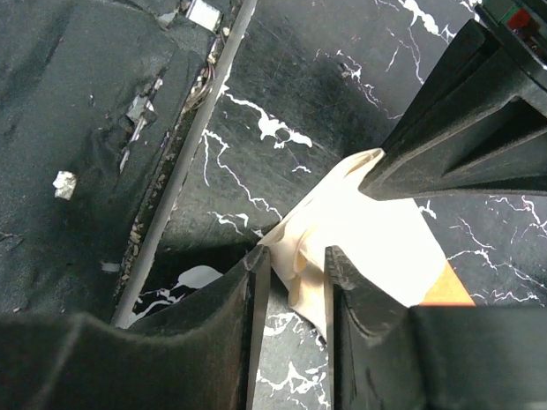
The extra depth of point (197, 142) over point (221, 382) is 0.067 meters.
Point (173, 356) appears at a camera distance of 0.049 meters.
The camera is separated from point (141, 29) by 0.130 meters.
